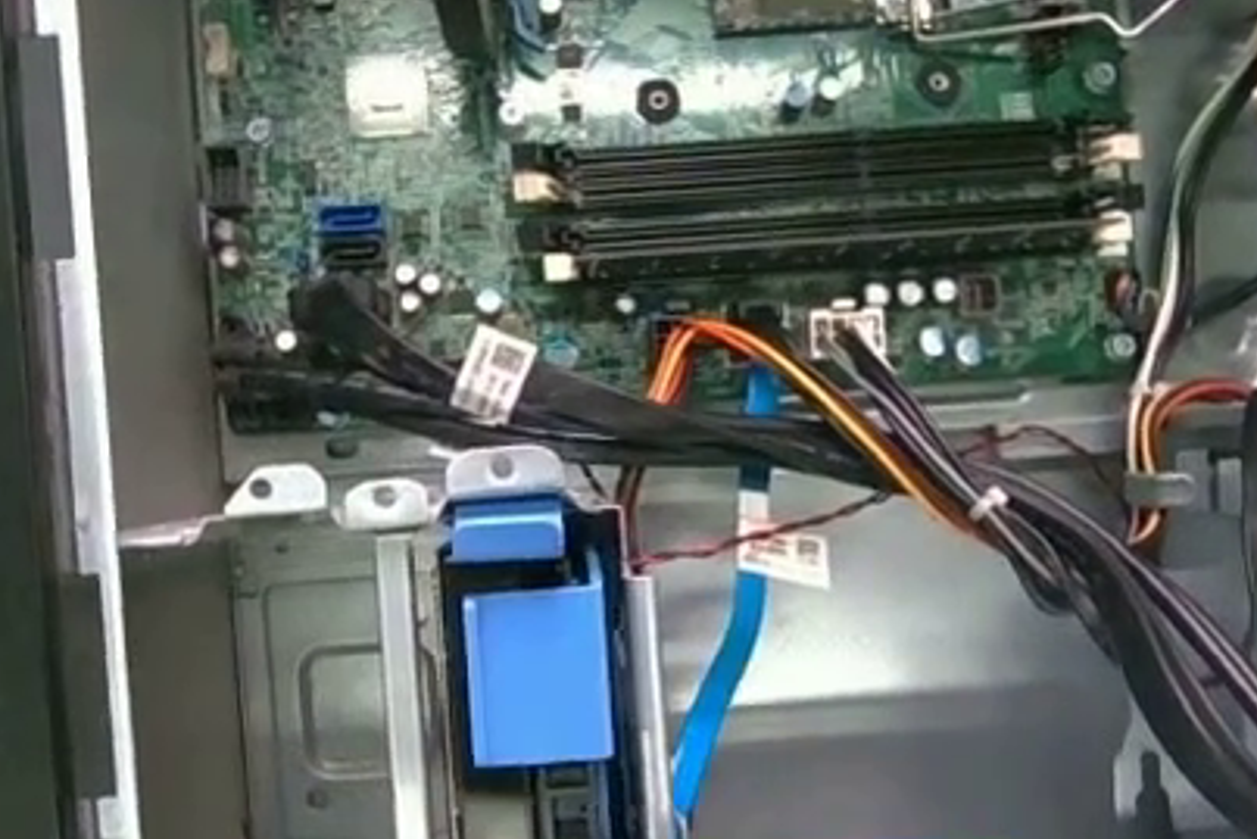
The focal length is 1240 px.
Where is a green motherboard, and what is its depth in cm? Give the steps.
Location: (631, 110)
Edge pixels: (201, 46), (1115, 46)
Span in the image = 1115 - 201 = 914 px
Physical span ≈ 24.2 cm
Distance = focal length * physical span / span in the image = 1240 * 24.2 / 914 = 32.8 cm
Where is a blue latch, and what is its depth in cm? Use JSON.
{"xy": [534, 644], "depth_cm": 18.6}
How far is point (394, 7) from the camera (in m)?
0.326
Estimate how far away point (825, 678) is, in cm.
34.7
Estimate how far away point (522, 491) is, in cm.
18.6
